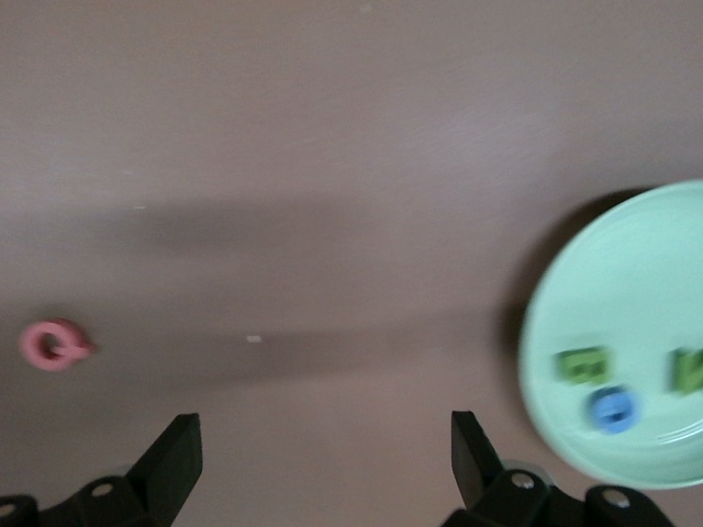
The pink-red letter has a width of 3.8 centimeters.
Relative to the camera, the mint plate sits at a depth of 27.0 centimeters.
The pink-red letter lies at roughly 27.3 centimeters from the camera.
